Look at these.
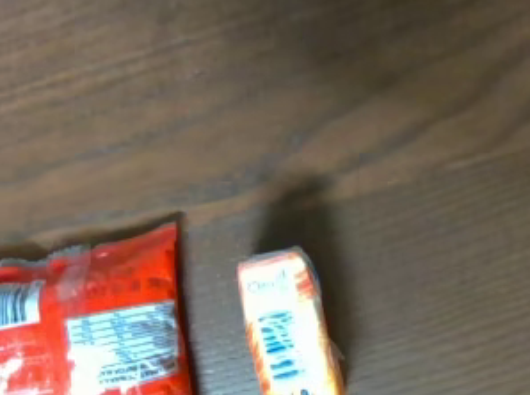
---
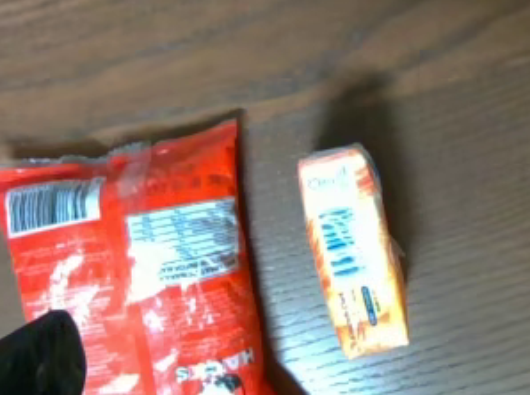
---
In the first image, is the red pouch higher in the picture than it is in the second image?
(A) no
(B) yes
(A)
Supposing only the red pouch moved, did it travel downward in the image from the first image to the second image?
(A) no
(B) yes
(A)
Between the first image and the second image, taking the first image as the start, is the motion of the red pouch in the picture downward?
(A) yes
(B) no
(B)
